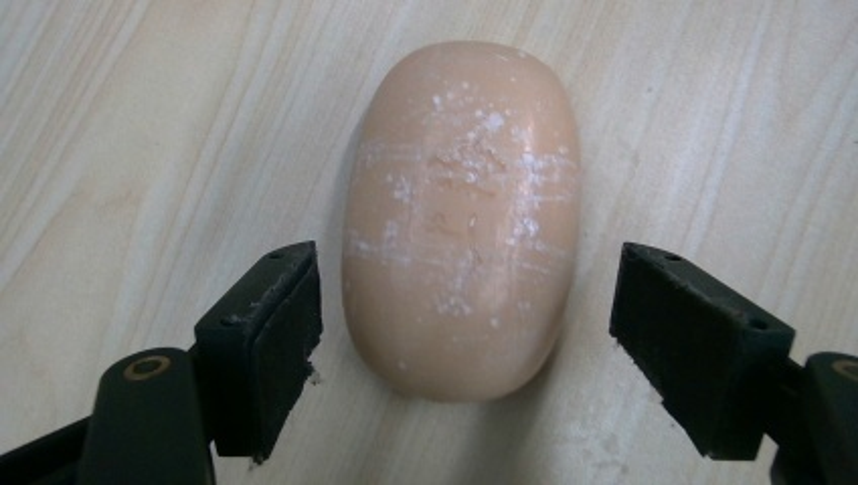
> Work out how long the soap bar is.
8.9 cm.
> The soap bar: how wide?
5.7 cm.
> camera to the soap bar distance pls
10.2 cm.
